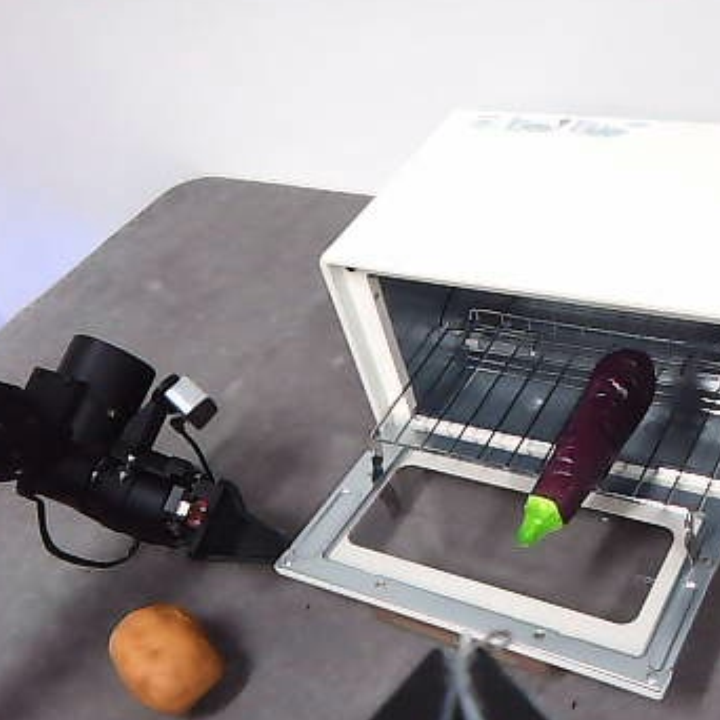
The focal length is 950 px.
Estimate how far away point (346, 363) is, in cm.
89.1
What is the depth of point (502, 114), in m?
0.74
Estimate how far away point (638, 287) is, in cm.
56.0
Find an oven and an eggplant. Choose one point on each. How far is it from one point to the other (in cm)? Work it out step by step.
Oven: pixel (655, 257), depth ≈ 57.7 cm
Eggplant: pixel (588, 438), depth ≈ 61.5 cm
Gap in the image plane ≈ 11.4 cm
Depth gap = 61.5 - 57.7 = 3.8 cm
Total distance = sqrt(gap in the image plane^2 + depth gap^2) = sqrt(11.4^2 + 3.8^2) = 12.0 cm
